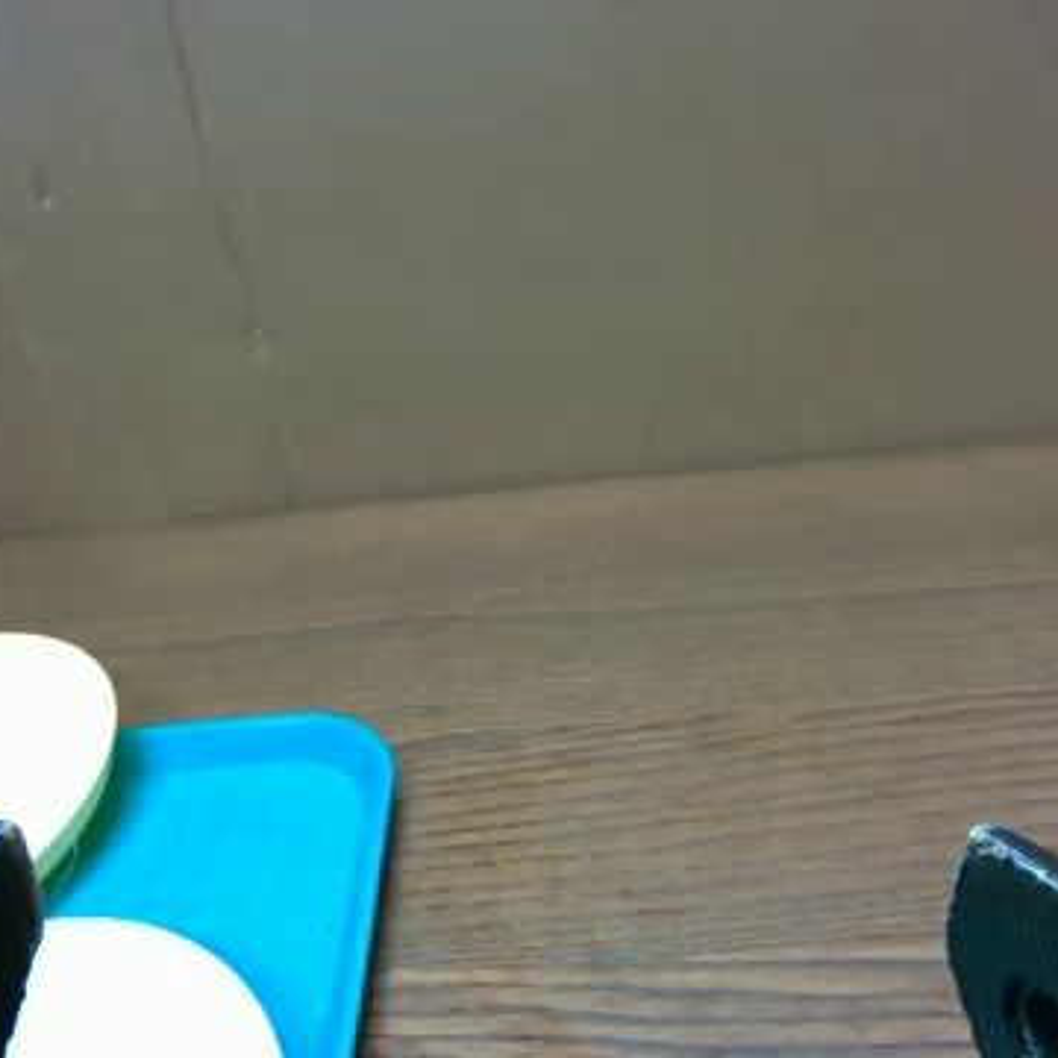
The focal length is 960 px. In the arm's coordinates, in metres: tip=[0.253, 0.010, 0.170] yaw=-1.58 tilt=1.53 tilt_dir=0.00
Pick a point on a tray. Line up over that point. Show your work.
Tray: pixel (277, 839)
Going straight down, the gripper lands: below the picture
Gap right in the picture: about -0.106 m
Gap up in the picture: about 0.199 m
Picture right, in the arm's axes = (cos(yaw), sin(yaw)) = (cos(-1.58), sin(-1.58)) = (-0.009, -1.000)
Picture up, in the arm's axes = (-sin(yaw), cos(yaw)) = (1.000, -0.009)
Move = gap right * picture right + gap up * picture up = -0.106 * (-0.009, -1.000) + 0.199 * (1.000, -0.009) = (0.200, 0.104) m
Target = tip + move = (0.253, 0.010) + (0.200, 0.104) = (0.453, 0.114) m
Distance to move = sqrt(0.200^2 + 0.104^2) = 0.225 m
Lined up already (within 0.02 m)? 0.225 >= 0.02, so no
